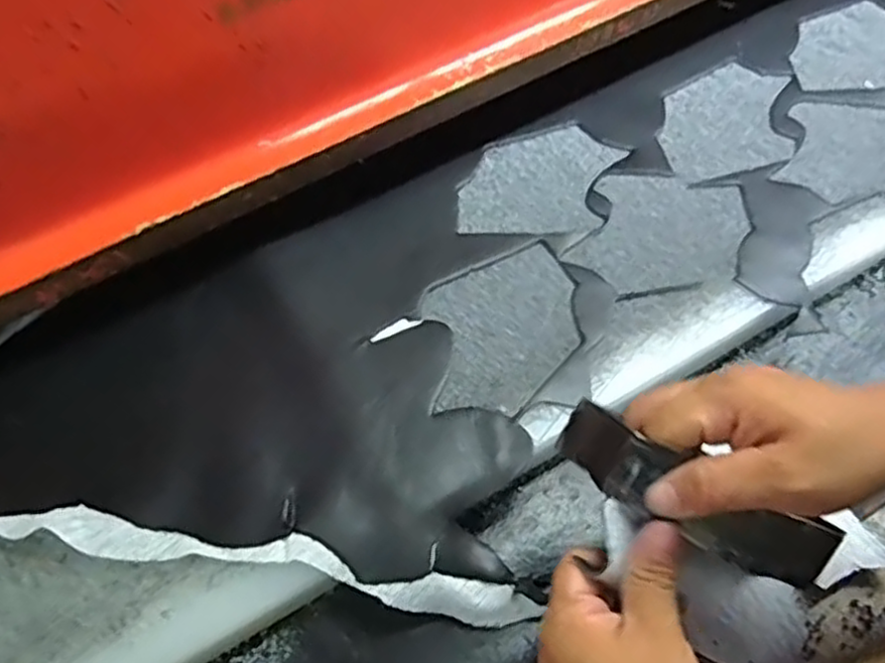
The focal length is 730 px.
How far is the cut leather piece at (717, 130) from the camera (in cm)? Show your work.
Endpoints: (658, 142), (794, 142)
Physical size ≈ 10.7 cm
Apparent size = 794 - 658 = 136 px
Depth = focal length · physical size / apparent size = 730 · 10.7 / 136 = 57.4 cm
